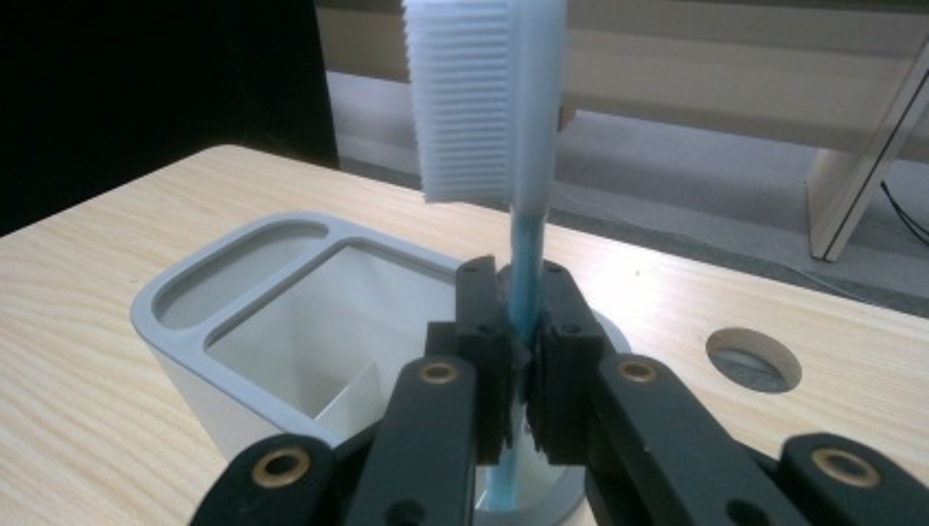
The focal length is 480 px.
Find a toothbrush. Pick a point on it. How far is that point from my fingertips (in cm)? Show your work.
Where the fingertips would meet: at (501, 290), depth ~ 11.2 cm
Toothbrush: at (485, 44), depth ~ 6.8 cm
Ahead = object depth - fingertip depth = 6.8 - 11.2 = -4.4 cm
Right of the fingertips ~ -0.6 cm
Down from the fingertips ~ -3.8 cm
Straight-line distance = sqrt(ahead**2 + right**2 + down**2) = sqrt((-4.4)**2 + (-0.6)**2 + (-3.8)**2) = 5.8 cm
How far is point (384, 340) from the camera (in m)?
0.21
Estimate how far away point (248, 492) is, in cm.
5.2
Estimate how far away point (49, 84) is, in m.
0.91
